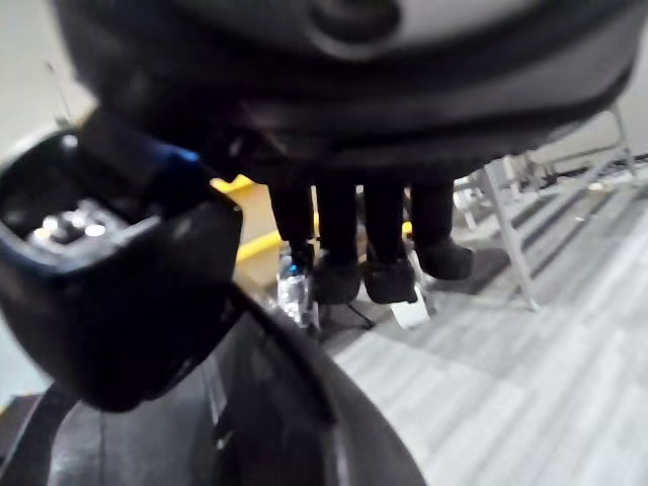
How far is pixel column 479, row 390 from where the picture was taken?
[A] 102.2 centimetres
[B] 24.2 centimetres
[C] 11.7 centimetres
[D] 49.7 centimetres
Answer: A
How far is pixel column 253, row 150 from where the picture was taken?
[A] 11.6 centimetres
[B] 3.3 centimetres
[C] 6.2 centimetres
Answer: C
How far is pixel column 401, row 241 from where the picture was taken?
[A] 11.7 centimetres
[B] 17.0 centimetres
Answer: A
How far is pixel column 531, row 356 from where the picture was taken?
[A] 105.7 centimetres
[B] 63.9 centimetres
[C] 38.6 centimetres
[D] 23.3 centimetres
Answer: A
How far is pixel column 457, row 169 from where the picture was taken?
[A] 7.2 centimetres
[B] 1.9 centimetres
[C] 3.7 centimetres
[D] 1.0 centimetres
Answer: A
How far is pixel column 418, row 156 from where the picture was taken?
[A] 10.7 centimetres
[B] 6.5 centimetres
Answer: B
